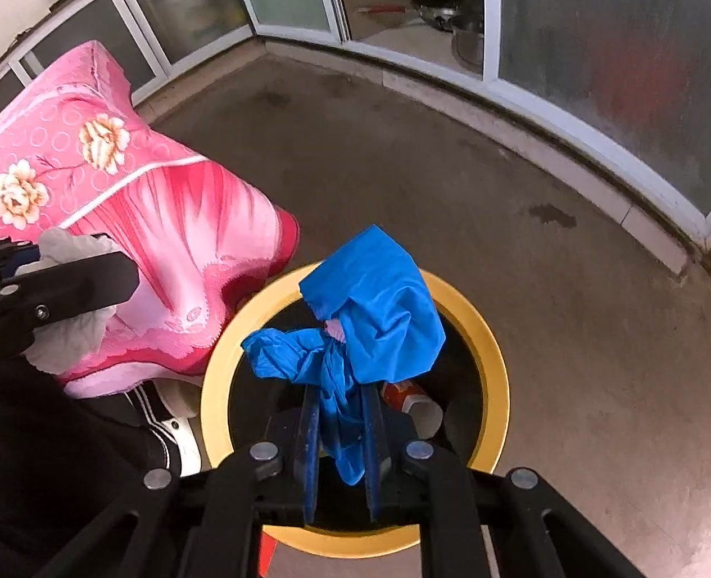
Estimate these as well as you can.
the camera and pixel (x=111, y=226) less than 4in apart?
No.
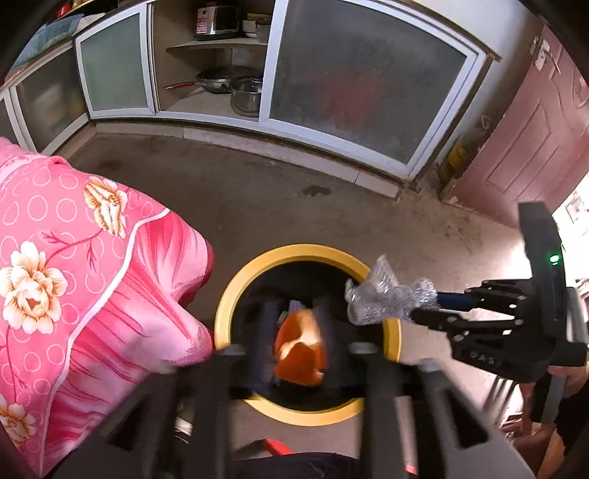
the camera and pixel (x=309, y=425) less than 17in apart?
Yes.
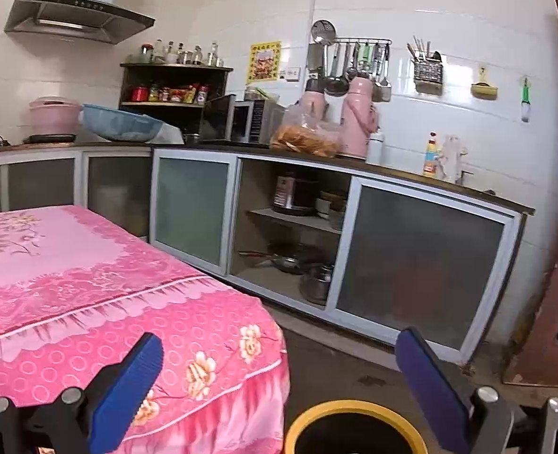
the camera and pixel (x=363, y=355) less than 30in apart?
No.
